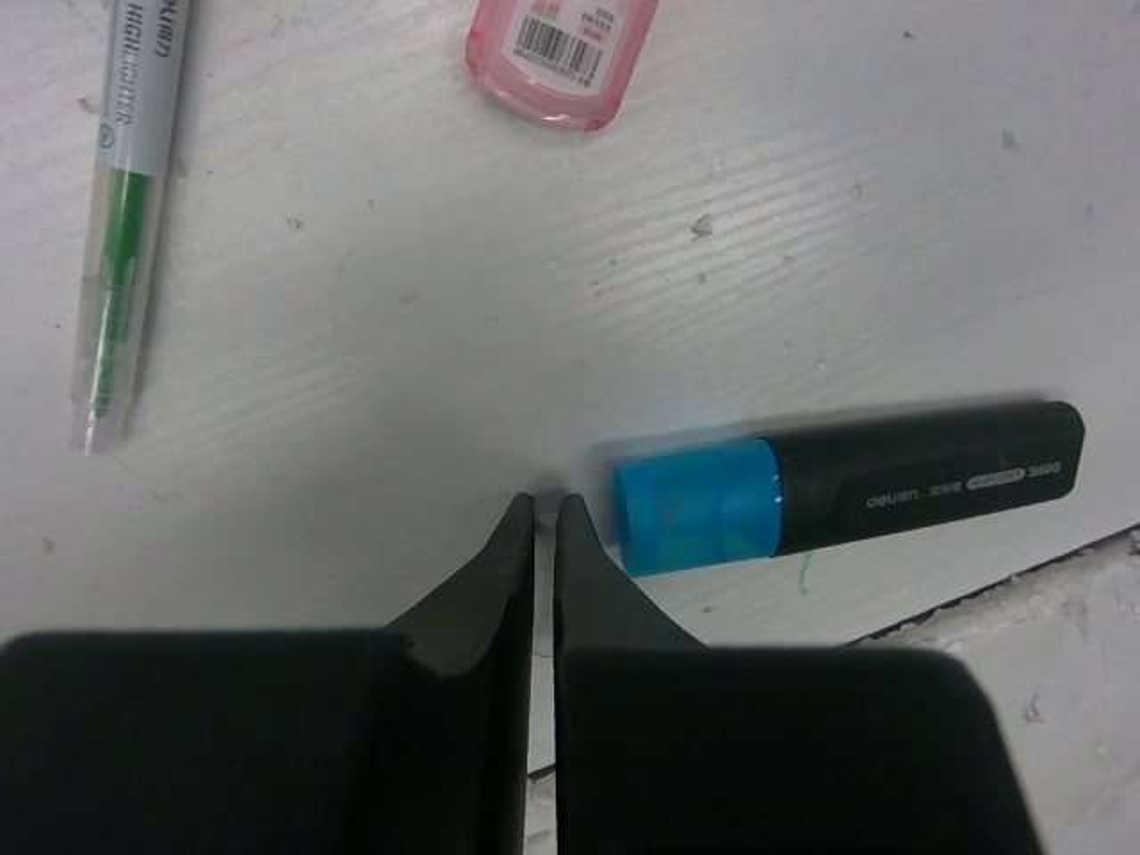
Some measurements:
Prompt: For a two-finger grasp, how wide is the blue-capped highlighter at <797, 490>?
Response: 2.4 cm

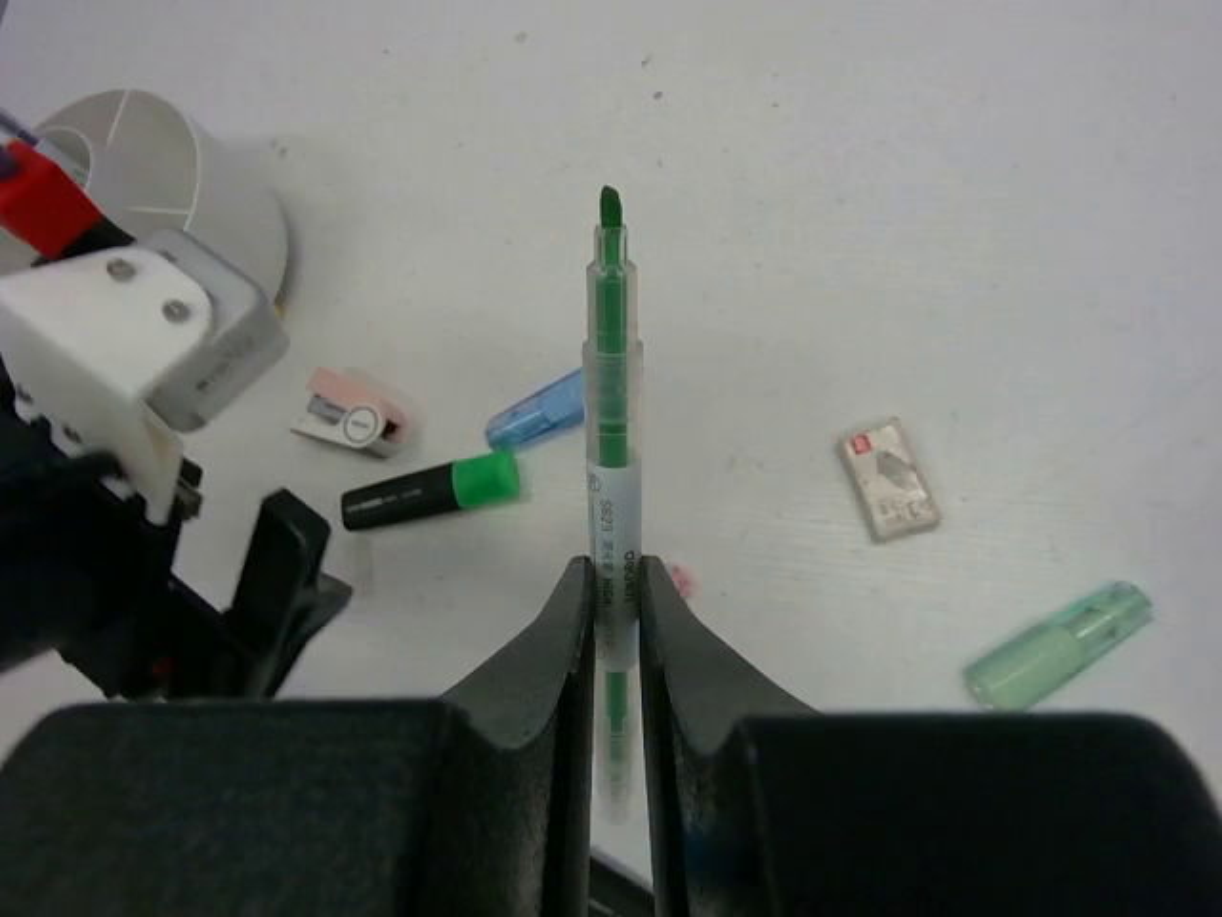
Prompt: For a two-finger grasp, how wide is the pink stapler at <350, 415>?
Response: 3.9 cm

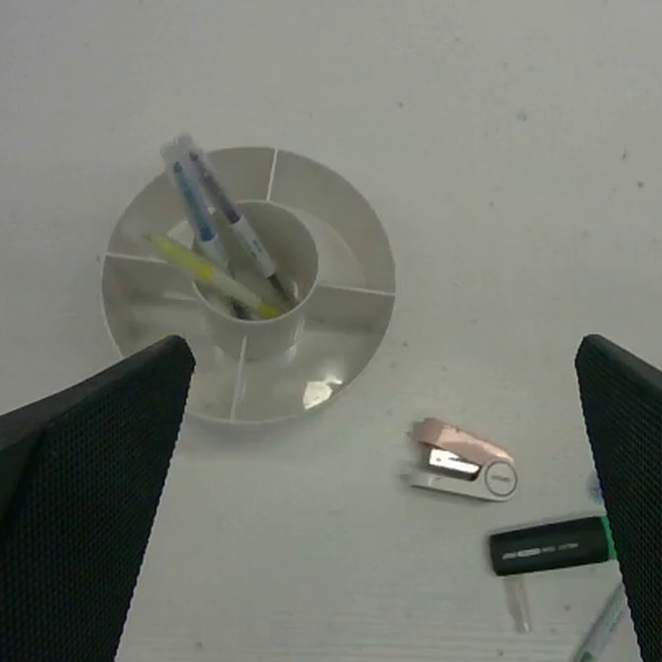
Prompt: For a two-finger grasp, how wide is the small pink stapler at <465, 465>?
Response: 3.6 cm

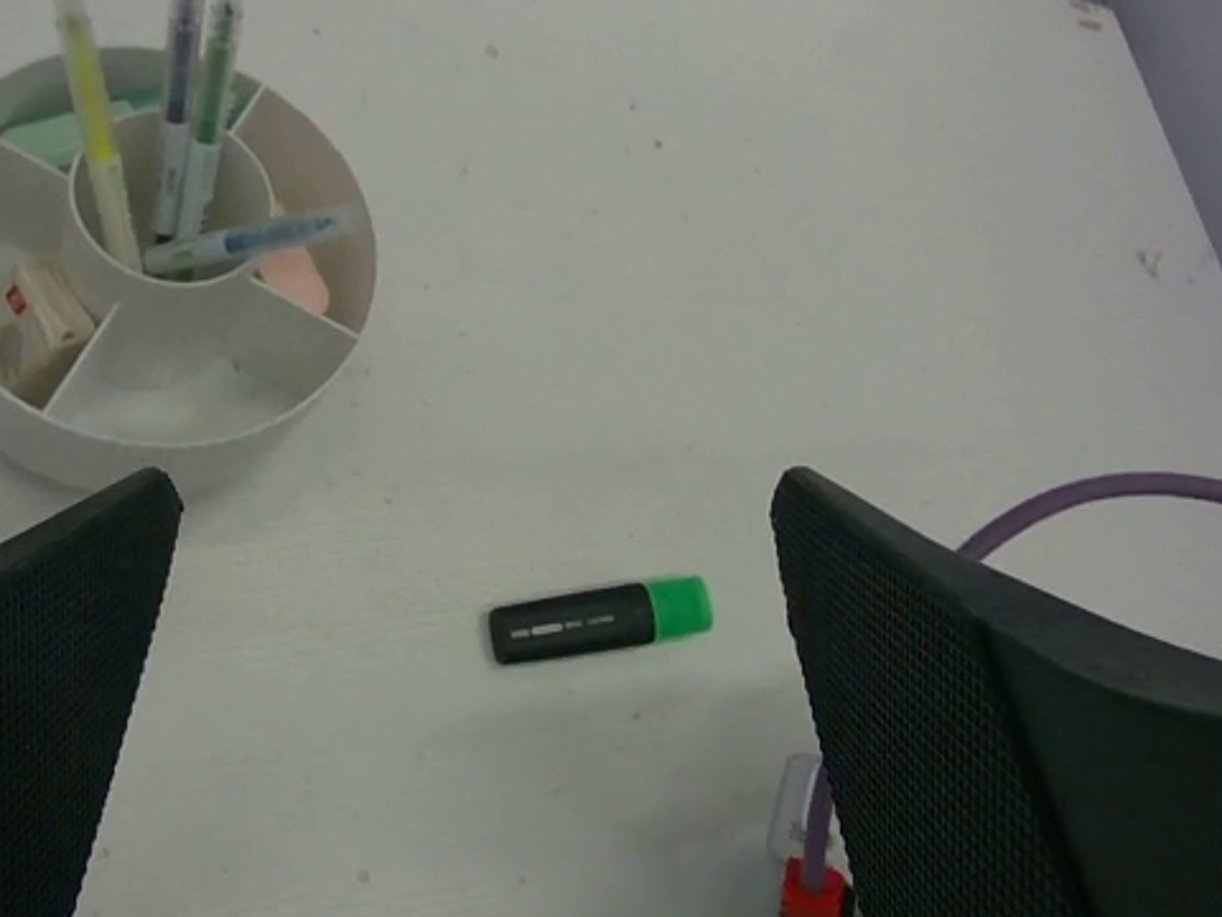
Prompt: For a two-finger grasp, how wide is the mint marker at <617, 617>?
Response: 2.7 cm

